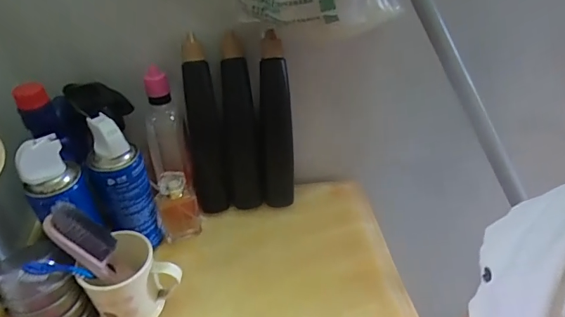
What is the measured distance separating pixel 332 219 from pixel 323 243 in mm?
44

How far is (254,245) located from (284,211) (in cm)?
7.4

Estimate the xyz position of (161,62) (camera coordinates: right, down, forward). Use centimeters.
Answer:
(-16.6, -13.3, 57.8)

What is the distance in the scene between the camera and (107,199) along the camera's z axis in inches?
20.53

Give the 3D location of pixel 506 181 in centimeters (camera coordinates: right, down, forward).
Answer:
(44.8, 4.6, 84.0)

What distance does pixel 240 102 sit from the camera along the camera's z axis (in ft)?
1.941

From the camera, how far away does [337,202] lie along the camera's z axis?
670 mm

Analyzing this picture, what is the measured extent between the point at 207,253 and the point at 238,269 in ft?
0.167

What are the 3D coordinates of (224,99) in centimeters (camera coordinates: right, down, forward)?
(-8.1, -8.2, 59.0)

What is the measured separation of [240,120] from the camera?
61.4cm

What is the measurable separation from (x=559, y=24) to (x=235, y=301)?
568mm

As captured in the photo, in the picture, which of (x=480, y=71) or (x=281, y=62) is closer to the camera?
(x=281, y=62)

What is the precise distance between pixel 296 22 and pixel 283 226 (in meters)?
0.303

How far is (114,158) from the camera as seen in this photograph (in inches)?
19.37

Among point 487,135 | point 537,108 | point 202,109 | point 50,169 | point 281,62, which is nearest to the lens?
point 50,169

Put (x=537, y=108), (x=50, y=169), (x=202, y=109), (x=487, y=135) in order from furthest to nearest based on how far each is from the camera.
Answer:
(x=487, y=135), (x=537, y=108), (x=202, y=109), (x=50, y=169)

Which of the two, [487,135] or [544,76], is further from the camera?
[487,135]

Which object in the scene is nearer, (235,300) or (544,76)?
(235,300)

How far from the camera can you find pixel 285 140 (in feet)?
2.095

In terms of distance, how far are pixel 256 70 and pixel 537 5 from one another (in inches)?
14.06

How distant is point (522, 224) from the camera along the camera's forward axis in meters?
0.228

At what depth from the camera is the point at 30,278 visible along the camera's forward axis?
0.399 m

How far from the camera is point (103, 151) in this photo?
48.6 centimetres
